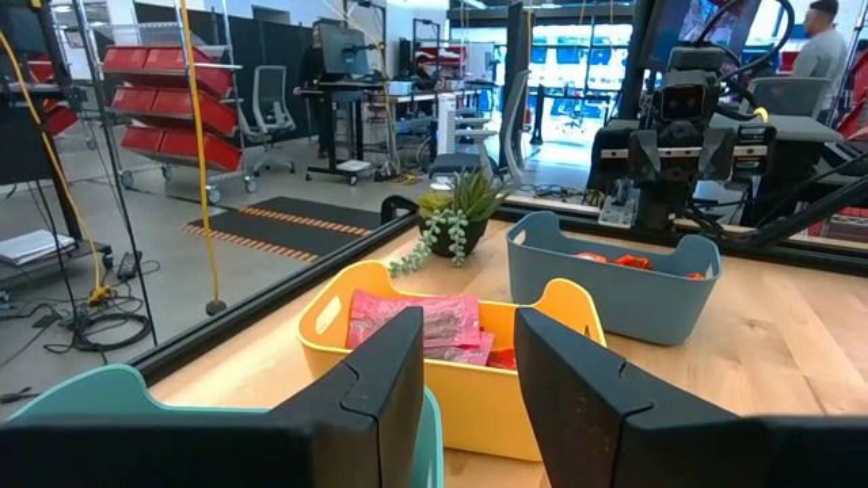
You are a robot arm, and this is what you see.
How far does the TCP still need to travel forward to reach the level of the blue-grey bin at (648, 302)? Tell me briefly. Roughly 26.2 cm ahead of the tips.
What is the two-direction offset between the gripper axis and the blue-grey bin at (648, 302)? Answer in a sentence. The sideways and vertical offset from the gripper's axis to the blue-grey bin at (648, 302) is 18.1 cm right and 12.7 cm down.
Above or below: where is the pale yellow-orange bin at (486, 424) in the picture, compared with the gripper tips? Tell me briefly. In the picture, the pale yellow-orange bin at (486, 424) is below the gripper tips.
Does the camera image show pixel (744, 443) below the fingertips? Yes.
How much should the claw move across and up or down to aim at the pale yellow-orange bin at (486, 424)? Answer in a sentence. Shift 1.9 cm right and 13.9 cm down.
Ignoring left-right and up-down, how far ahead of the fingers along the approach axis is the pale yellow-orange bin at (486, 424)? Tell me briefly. 12.0 cm in the pointing direction.
